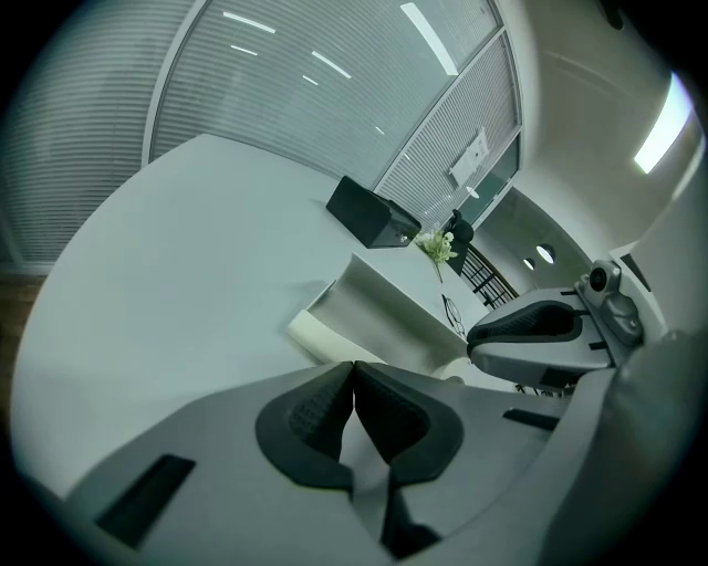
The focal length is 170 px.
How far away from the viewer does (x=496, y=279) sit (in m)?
2.484

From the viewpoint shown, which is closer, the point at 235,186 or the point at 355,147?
the point at 235,186

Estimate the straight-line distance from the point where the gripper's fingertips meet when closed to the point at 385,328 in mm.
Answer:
71

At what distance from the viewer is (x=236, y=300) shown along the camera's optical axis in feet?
0.367

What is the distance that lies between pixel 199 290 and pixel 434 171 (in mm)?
1528

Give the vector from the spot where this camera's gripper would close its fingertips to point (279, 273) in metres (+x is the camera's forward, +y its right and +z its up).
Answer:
(0.046, -0.082, 0.062)

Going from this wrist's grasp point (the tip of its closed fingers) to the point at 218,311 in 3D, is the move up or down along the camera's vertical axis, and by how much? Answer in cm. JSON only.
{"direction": "up", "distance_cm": 3.3}

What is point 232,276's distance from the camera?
0.123m

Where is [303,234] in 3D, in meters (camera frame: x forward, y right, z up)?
(0.228, -0.073, 0.068)

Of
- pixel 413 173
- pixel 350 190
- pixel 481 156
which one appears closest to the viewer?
pixel 350 190

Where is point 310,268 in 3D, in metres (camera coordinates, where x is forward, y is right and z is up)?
(0.186, -0.051, 0.016)

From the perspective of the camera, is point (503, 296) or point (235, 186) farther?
point (503, 296)

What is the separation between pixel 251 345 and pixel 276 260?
94mm

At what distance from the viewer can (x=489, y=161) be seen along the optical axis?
1.331 m

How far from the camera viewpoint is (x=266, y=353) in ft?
0.327

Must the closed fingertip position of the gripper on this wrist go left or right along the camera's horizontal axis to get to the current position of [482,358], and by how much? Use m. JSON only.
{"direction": "right", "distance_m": 0.085}

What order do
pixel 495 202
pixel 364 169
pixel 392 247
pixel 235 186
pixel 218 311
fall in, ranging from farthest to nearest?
1. pixel 495 202
2. pixel 364 169
3. pixel 392 247
4. pixel 235 186
5. pixel 218 311

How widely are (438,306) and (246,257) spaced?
33.2 cm

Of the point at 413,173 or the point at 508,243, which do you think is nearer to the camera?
the point at 413,173

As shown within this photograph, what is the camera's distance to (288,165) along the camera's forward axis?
0.509 meters

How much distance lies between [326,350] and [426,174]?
4.683ft

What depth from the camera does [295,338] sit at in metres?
0.110

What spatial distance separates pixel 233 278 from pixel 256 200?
0.554 feet

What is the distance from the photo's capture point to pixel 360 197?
30.4 cm

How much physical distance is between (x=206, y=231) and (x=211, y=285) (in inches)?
2.91

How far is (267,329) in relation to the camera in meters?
0.111

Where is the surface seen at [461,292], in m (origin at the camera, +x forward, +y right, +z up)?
(0.539, 0.380, -0.036)
